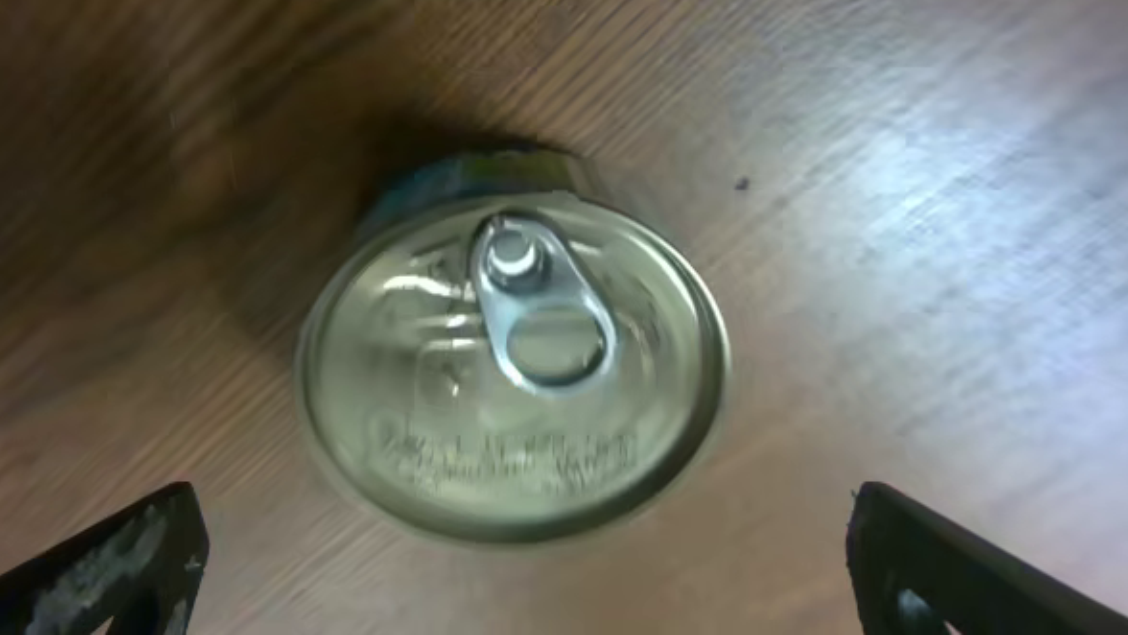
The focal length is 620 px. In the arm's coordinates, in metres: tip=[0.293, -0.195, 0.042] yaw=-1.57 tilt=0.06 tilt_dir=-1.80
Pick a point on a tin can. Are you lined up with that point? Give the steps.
Tin can: at (513, 369)
Going straight down, the gripper lands at: (524, 423)
Offset right in the image ≈ -0.002 m
Offset up in the image ≈ 0.012 m
Image right, in the arm's axes = (cos(yaw), sin(yaw)) = (cos(-1.57), sin(-1.57)) = (0.001, -1.000)
Image up, in the arm's axes = (-sin(yaw), cos(yaw)) = (1.000, 0.001)
Move = offset right · image right + offset up · image up = -0.002 · (0.001, -1.000) + 0.012 · (1.000, 0.001) = (0.012, 0.002) m
Target = tip + move = (0.293, -0.195) + (0.012, 0.002) = (0.305, -0.193) m
Length of the move = √(0.012² + 0.002²) = 0.012 m
Lined up (within 0.02 m)? 0.012 < 0.02, so yes
